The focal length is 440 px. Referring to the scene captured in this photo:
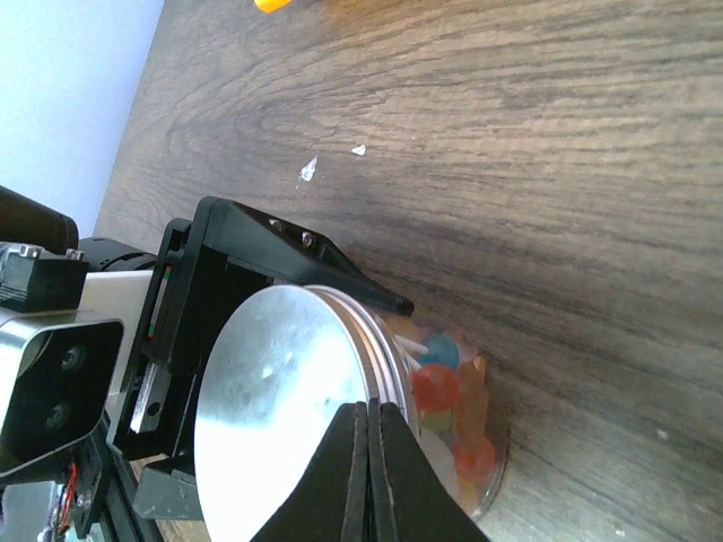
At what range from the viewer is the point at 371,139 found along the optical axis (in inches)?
8.75

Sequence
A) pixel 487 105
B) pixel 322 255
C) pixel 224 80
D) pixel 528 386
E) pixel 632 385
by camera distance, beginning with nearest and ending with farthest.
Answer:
pixel 632 385, pixel 528 386, pixel 487 105, pixel 322 255, pixel 224 80

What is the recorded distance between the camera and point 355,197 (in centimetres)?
22.2

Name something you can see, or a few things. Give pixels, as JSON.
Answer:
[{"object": "small clear jar", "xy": [452, 418]}]

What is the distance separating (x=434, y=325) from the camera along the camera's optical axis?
0.17 meters

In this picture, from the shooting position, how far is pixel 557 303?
0.454ft

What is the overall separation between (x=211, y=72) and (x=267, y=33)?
10.0 cm

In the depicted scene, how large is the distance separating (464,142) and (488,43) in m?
0.04

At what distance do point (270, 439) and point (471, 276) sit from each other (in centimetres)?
9.0

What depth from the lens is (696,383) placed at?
109 mm

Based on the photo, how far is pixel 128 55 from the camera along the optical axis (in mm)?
658

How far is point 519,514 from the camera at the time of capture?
0.13m

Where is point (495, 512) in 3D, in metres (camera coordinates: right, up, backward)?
(0.043, -0.076, -0.138)

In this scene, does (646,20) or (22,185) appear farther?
(22,185)

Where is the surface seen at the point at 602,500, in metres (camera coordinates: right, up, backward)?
(0.066, -0.062, -0.118)

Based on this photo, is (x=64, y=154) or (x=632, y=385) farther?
(x=64, y=154)

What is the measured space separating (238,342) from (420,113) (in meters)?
0.13

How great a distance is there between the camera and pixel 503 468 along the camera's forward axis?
0.14 m
